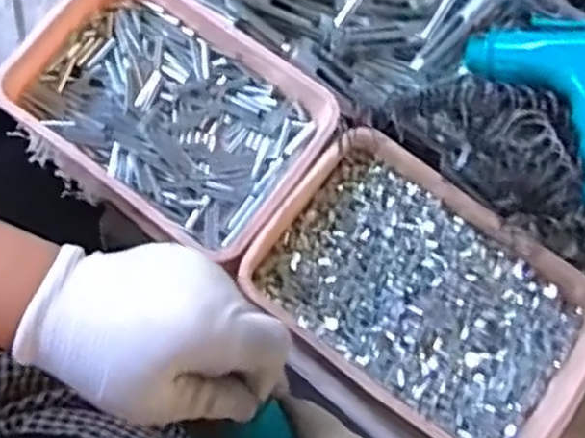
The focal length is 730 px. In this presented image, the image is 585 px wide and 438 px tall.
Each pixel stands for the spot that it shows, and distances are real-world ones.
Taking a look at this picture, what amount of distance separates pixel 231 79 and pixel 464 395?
0.828 ft

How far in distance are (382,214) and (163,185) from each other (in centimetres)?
14.4

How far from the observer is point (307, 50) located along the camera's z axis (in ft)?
1.666

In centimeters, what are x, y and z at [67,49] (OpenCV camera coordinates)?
(-15.7, -11.9, 49.1)

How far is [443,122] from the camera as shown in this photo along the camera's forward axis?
50.1cm

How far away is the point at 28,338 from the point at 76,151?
0.186 m

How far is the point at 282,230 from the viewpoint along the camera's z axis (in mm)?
469

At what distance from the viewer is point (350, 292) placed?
480mm

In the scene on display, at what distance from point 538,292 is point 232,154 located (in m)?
0.214

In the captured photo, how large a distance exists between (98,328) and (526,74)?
0.998ft

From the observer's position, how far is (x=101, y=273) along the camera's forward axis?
1.062ft

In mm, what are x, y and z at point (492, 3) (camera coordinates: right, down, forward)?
(130, -145, 518)

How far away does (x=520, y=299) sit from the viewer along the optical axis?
1.626 ft

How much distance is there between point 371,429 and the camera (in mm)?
467

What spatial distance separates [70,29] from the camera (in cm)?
49.1

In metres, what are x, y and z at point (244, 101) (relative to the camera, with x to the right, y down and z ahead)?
(-0.034, -0.082, 0.507)

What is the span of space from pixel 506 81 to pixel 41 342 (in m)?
0.319

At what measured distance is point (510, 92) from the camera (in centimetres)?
47.2
